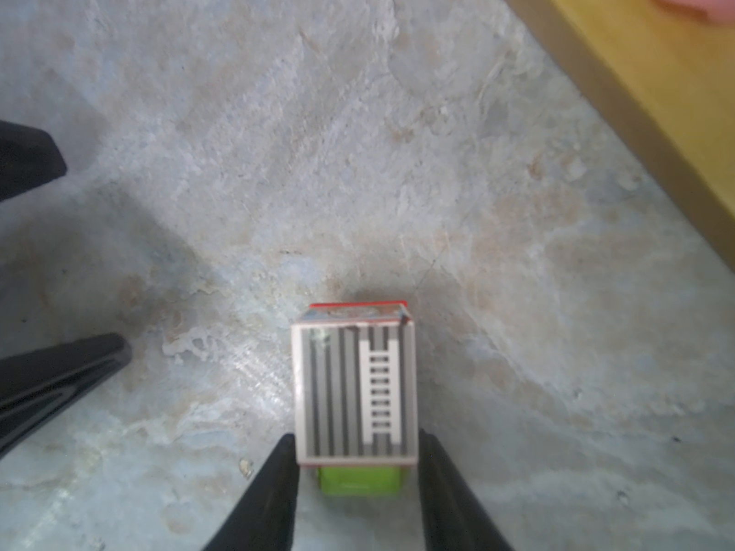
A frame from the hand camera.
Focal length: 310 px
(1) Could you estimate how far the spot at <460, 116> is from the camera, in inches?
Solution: Estimated at 3.9 inches.
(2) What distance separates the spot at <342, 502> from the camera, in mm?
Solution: I'd estimate 102 millimetres.
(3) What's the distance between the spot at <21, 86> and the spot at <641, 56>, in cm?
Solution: It's about 19.5 centimetres.
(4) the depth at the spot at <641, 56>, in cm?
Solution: Around 8.6 centimetres.
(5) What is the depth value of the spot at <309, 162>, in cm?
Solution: 10.1 centimetres.
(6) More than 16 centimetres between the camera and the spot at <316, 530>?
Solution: nope
